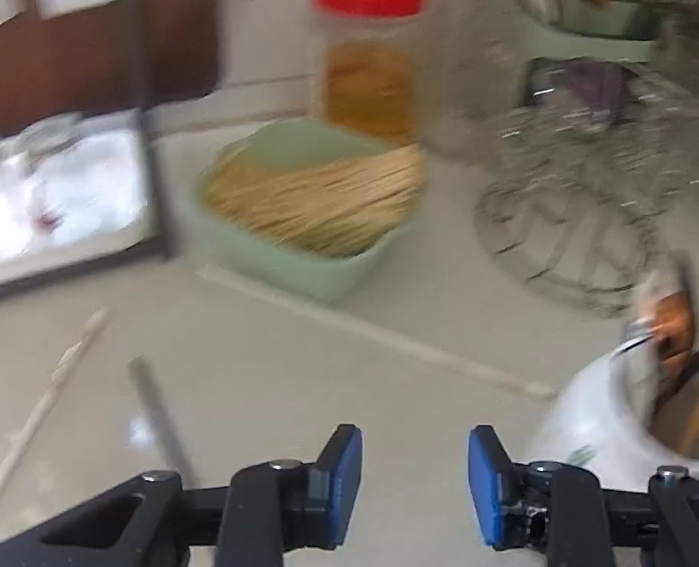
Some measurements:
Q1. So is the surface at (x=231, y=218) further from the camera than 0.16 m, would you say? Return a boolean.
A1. true

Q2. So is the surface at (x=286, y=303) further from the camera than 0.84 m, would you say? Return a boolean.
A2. false

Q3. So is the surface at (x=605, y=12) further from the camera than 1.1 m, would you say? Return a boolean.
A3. false

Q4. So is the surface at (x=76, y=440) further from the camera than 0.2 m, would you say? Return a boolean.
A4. true

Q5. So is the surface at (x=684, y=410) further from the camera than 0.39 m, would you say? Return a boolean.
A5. false

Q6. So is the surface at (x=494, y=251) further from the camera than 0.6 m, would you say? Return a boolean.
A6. false

